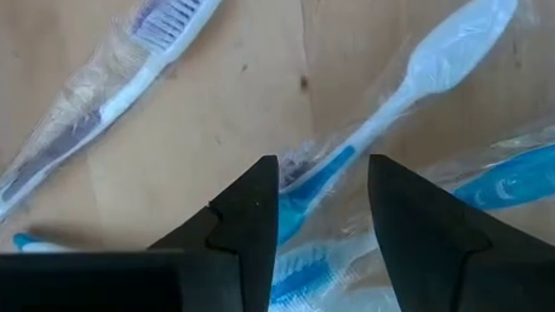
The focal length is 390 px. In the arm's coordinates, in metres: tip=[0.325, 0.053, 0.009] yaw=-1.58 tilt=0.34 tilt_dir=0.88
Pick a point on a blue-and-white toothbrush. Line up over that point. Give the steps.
Blue-and-white toothbrush: pixel (448, 52)
Going straight down, the gripper lands at: (327, 157)
Offset right in the picture ~ 0.033 m
Offset up in the picture ~ 0.031 m
Picture right, in the arm's axes = (cos(yaw), sin(yaw)) = (cos(-1.58), sin(-1.58)) = (-0.009, -1.000)
Picture up, in the arm's axes = (-sin(yaw), cos(yaw)) = (1.000, -0.009)
Move = offset right * picture right + offset up * picture up = 0.033 * (-0.009, -1.000) + 0.031 * (1.000, -0.009) = (0.031, -0.033) m
Target = tip + move = (0.325, 0.053) + (0.031, -0.033) = (0.356, 0.020) m
Distance to move = sqrt(0.031**2 + (-0.033)**2) = 0.045 m
Lined up before the move (within 0.02 m)? 0.045 >= 0.02, so no
